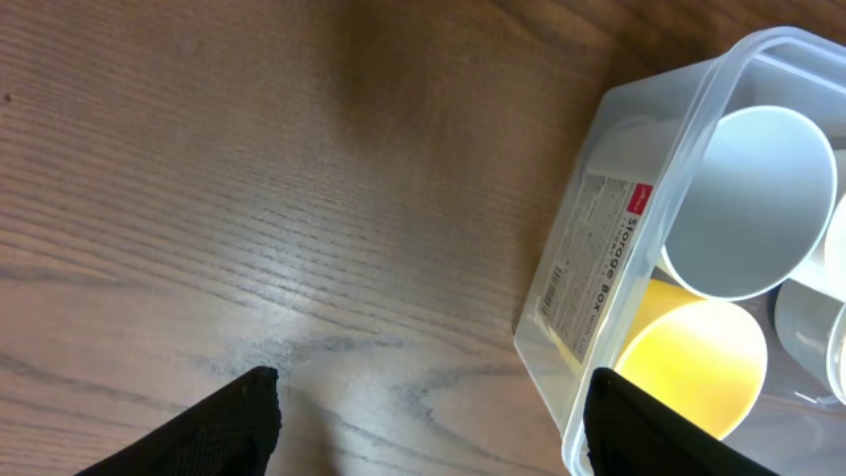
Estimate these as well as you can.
forward end effector travel left to the container at <783, 66>: 0.099 m
forward end effector travel left to the yellow cup: 0.090 m
the yellow cup L-R distance from jaws: 0.129 m right
finger alignment to the container at <783, 66>: 0.132 m right, then 0.060 m up
